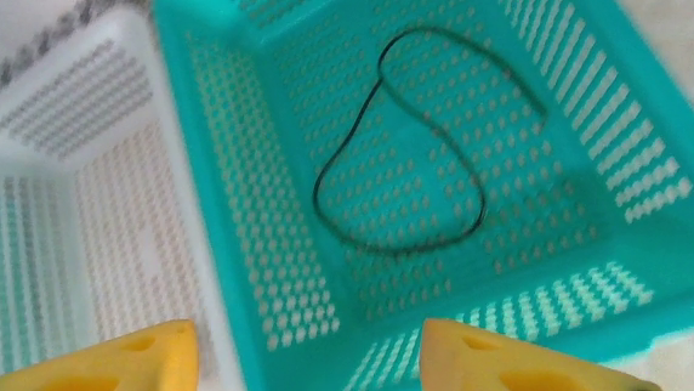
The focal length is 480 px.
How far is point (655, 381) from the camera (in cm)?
27.5
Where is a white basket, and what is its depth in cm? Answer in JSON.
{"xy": [80, 236], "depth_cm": 50.3}
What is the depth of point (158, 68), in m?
0.365
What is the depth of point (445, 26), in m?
0.373
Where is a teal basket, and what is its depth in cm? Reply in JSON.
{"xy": [570, 126], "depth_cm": 30.9}
